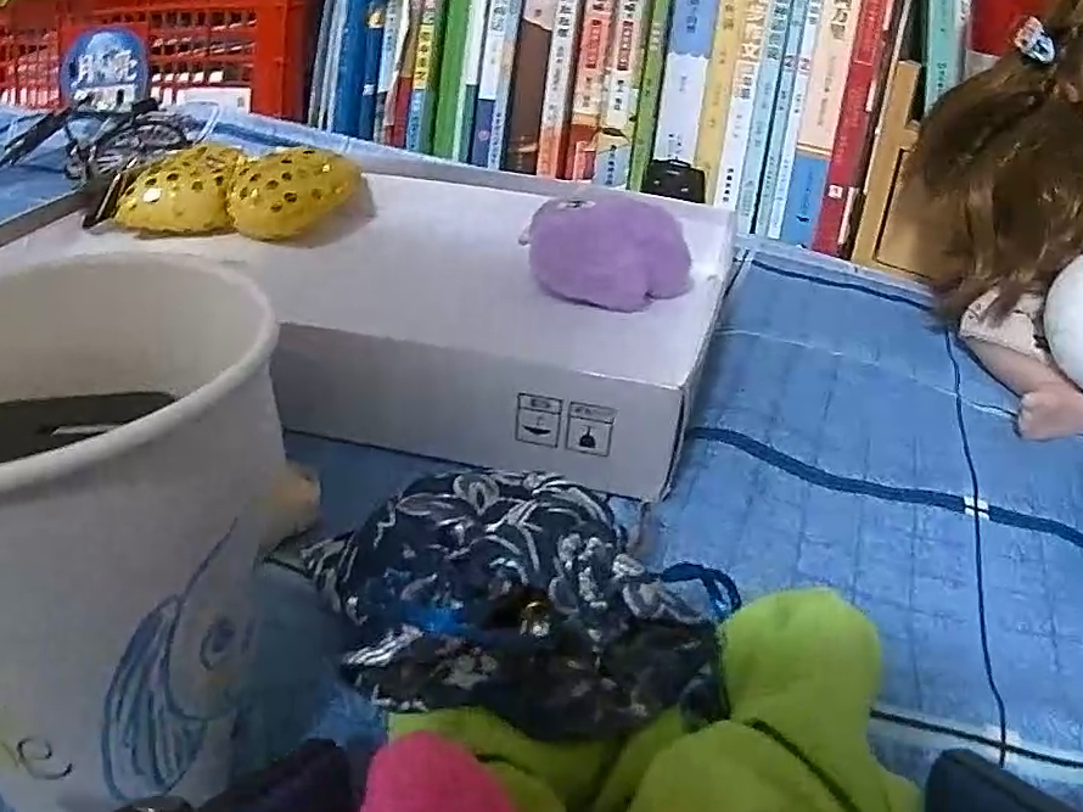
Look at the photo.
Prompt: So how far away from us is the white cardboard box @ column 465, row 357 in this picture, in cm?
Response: 23

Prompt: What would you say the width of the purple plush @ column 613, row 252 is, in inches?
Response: 3

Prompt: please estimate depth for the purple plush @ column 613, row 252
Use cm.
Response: 36

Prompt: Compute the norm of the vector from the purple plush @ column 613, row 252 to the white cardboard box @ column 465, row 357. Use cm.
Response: 15

